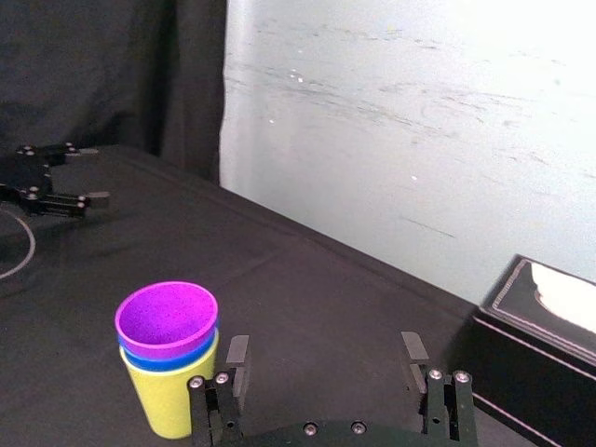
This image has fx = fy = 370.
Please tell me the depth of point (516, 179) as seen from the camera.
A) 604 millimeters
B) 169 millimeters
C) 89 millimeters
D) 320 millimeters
A
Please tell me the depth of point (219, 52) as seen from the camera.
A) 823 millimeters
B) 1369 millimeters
A
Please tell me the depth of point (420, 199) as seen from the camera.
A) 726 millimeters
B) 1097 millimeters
A
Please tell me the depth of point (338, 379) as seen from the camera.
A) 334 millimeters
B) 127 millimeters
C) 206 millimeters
A
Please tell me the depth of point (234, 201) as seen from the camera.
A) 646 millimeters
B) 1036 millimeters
A
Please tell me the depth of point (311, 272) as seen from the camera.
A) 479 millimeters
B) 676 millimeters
A
